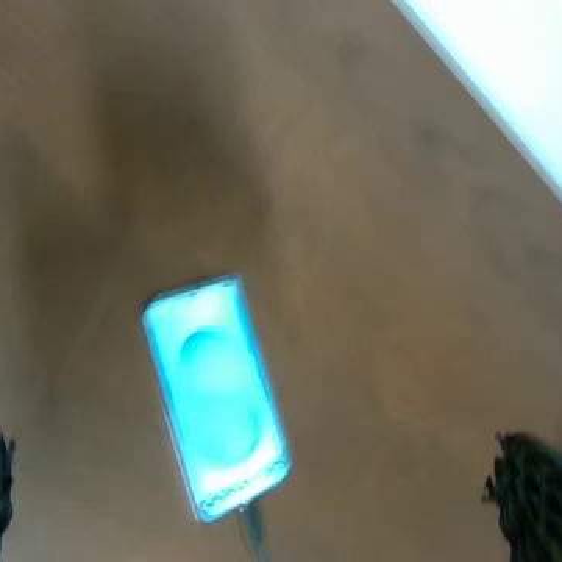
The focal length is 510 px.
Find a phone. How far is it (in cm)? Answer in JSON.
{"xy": [231, 445], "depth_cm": 33.6}
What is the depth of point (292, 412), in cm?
37.3
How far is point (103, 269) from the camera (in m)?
0.32
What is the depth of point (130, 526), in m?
0.31
